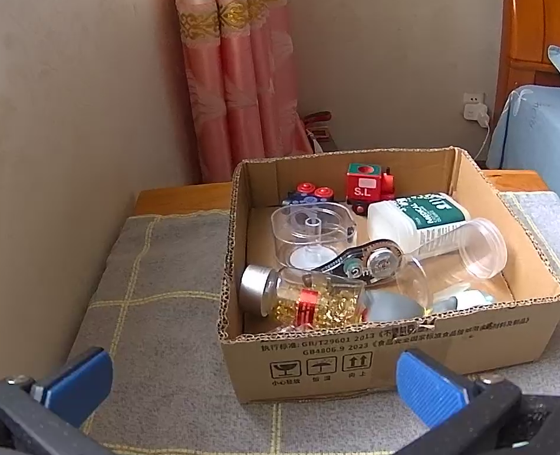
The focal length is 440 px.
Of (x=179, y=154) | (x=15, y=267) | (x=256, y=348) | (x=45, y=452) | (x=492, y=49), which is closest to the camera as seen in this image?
(x=45, y=452)

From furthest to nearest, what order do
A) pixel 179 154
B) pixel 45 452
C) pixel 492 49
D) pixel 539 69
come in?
pixel 492 49 → pixel 539 69 → pixel 179 154 → pixel 45 452

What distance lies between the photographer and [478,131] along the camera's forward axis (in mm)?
1491

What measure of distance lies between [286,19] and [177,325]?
37.84 inches

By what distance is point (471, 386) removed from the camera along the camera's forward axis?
0.305 ft

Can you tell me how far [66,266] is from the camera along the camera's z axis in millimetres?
383

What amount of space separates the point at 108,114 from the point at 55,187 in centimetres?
16.2

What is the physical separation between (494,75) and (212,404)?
1.50 meters

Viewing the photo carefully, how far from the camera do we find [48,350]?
333 mm

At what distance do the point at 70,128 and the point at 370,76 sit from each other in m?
1.20

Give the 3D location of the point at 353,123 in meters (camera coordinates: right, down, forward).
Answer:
(0.262, -0.367, 1.509)

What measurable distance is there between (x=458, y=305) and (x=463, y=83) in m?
1.32

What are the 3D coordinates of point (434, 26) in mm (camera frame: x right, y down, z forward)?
(517, -669, 1288)

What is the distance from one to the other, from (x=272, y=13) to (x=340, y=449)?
0.99m

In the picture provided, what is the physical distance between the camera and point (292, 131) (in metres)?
1.20

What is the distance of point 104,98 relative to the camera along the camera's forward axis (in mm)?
481

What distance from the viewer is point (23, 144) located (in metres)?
0.32

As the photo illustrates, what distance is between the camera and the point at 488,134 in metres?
1.36

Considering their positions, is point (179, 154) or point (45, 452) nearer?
point (45, 452)

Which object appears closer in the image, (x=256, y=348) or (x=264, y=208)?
(x=256, y=348)

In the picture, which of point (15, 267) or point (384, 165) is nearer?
point (15, 267)

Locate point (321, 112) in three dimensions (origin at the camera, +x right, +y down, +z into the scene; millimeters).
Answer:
(144, -391, 1462)

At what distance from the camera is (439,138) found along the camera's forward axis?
5.036 feet
